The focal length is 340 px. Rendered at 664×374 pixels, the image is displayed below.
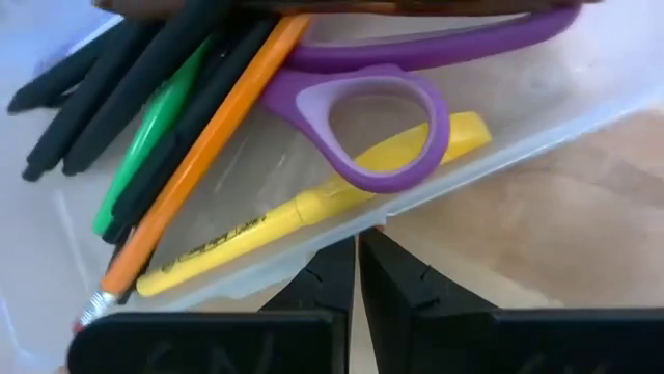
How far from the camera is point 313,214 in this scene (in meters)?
0.11

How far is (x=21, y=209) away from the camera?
166mm

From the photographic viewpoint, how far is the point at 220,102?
0.11 metres

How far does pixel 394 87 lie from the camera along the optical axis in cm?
9.8

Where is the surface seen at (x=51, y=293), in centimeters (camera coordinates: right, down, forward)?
(-13.5, 5.1, 16.1)

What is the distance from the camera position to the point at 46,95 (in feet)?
0.45

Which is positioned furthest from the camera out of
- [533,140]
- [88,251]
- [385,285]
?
[88,251]

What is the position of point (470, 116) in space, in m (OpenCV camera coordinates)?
(0.041, -0.021, 0.098)

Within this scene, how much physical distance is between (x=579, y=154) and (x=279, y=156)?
9.7cm

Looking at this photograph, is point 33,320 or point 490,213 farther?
point 33,320

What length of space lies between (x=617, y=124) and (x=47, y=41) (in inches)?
9.05

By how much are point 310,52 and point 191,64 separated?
0.04 metres

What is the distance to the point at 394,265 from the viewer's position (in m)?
0.08

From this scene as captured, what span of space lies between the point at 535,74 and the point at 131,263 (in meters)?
0.14

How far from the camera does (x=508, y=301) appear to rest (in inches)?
4.20

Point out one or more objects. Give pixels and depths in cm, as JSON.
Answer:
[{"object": "yellow highlighter", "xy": [311, 208], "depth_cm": 10.7}, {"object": "green pen", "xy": [148, 134], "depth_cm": 11.1}, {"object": "orange pencil", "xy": [198, 156], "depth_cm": 10.4}]

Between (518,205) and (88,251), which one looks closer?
(518,205)

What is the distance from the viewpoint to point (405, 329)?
6.7 cm
